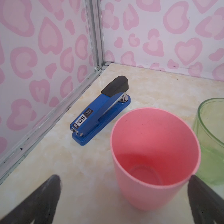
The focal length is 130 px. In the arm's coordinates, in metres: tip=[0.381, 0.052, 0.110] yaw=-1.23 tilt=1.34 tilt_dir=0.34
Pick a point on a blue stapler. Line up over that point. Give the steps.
Blue stapler: pixel (100, 111)
Spot straight below the gripper: (120, 222)
Offset right in the picture ≈ -0.037 m
Offset up in the picture ≈ 0.143 m
Picture right, in the arm's axes = (cos(yaw), sin(yaw)) = (cos(-1.23), sin(-1.23)) = (0.334, -0.942)
Picture up, in the arm's axes = (-sin(yaw), cos(yaw)) = (0.942, 0.334)
Move = offset right · picture right + offset up · picture up = -0.037 · (0.334, -0.942) + 0.143 · (0.942, 0.334) = (0.122, 0.083) m
Goal = tip + move = (0.381, 0.052) + (0.122, 0.083) = (0.503, 0.135) m
Length of the move = √(0.122² + 0.083²) = 0.148 m
Already lined up (within 0.02 m)? 0.148 ≥ 0.02, so no
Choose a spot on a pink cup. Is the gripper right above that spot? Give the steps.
Pink cup: pixel (153, 152)
Spot straight below the gripper: (120, 222)
Offset right in the picture ≈ 0.046 m
Offset up in the picture ≈ 0.065 m
Picture right, in the arm's axes = (cos(yaw), sin(yaw)) = (cos(-1.23), sin(-1.23)) = (0.334, -0.942)
Picture up, in the arm's axes = (-sin(yaw), cos(yaw)) = (0.942, 0.334)
Move = offset right · picture right + offset up · picture up = 0.046 · (0.334, -0.942) + 0.065 · (0.942, 0.334) = (0.077, -0.022) m
Goal = tip + move = (0.381, 0.052) + (0.077, -0.022) = (0.458, 0.030) m
Length of the move = √(0.077² + (-0.022)²) = 0.080 m
Lined up (within 0.02 m)? 0.080 ≥ 0.02, so no
